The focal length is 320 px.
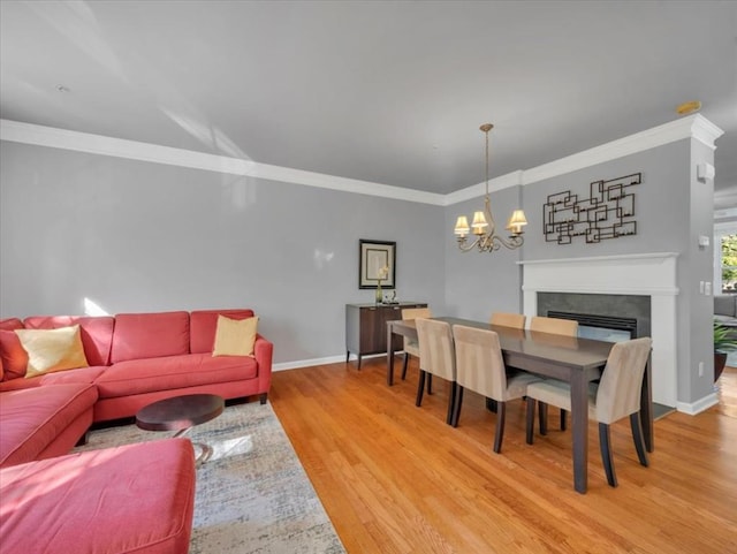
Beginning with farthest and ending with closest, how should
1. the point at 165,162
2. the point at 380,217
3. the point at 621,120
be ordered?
the point at 380,217
the point at 165,162
the point at 621,120

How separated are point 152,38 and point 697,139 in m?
4.53

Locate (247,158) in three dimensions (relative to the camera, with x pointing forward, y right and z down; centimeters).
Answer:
(396, -150, -147)

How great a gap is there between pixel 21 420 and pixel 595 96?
14.5 ft

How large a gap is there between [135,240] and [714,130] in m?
5.97

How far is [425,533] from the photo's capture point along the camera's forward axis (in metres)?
1.56

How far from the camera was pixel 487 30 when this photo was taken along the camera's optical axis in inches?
75.0

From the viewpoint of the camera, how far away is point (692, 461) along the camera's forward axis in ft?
7.08

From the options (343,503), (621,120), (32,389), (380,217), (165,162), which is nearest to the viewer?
(343,503)

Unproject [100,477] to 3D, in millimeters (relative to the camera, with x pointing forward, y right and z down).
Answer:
(1225, -1027, 768)

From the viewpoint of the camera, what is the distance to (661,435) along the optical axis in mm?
2520

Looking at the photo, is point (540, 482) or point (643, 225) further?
point (643, 225)

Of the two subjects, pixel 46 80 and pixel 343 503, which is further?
pixel 46 80

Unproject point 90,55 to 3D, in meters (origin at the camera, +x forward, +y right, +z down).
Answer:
(2.15, -1.87, -1.49)

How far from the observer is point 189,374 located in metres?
2.77

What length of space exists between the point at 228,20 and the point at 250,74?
1.62 ft

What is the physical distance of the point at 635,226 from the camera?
3.29m

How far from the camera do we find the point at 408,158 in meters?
3.95

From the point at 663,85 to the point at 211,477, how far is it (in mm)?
4233

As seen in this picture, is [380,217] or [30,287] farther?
[380,217]

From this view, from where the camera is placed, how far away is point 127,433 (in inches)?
99.0

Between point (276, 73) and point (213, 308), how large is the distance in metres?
2.70

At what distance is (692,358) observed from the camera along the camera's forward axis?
2953mm
